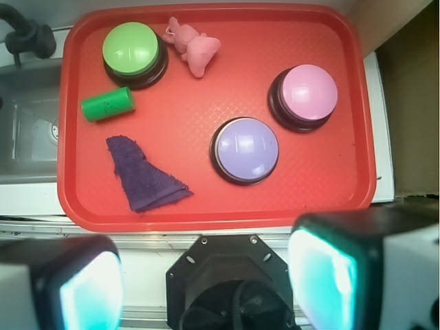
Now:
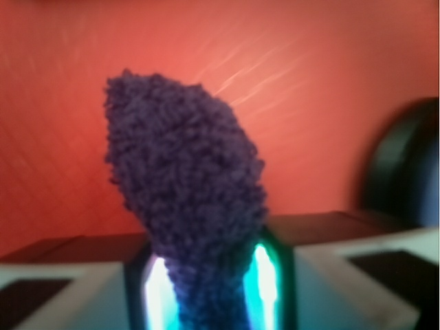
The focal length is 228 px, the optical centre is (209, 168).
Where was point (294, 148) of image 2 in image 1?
[194, 154]
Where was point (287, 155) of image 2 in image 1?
[192, 157]
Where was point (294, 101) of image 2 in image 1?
[189, 138]
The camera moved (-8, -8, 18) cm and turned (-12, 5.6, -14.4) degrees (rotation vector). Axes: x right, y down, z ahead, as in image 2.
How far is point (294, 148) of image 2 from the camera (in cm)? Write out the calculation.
Match in image 1: (194, 154)
Lens distortion: small
Without the rotation = (194, 154) rotated by (12, -5.6, 14.4) degrees = (181, 98)
Disparity in x = 181 - 294 = -113 px
Pixels from centre = 181 - 209 = -28 px
Depth = (focal length * move right - pixels from centre * move ahead) / disparity = (228 * (-8) - (-28) * 18) / (-113) = (-1824 - (-504)) / (-113) = -1320 / (-113) = 11.7 cm
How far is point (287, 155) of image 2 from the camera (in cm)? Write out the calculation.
Match in image 1: (192, 157)
Lens distortion: small
Without the rotation = (192, 157) rotated by (12, -5.6, 14.4) degrees = (178, 101)
Disparity in x = 178 - 287 = -109 px
Pixels from centre = 178 - 209 = -31 px
Depth = (focal length * move right - pixels from centre * move ahead) / disparity = (228 * (-8) - (-31) * 18) / (-109) = (-1824 - (-558)) / (-109) = -1266 / (-109) = 11.6 cm
